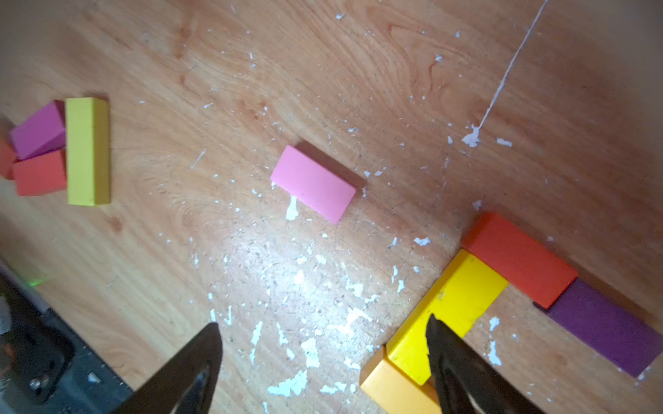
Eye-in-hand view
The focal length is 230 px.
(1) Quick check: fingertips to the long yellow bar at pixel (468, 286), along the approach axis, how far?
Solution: 53 millimeters
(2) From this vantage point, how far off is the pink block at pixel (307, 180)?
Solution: 170 millimeters
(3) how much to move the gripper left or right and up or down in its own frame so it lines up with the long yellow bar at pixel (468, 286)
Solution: right: 95 millimeters, then down: 28 millimeters
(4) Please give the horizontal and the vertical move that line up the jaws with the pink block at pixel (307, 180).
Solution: left: 14 millimeters, then up: 25 millimeters
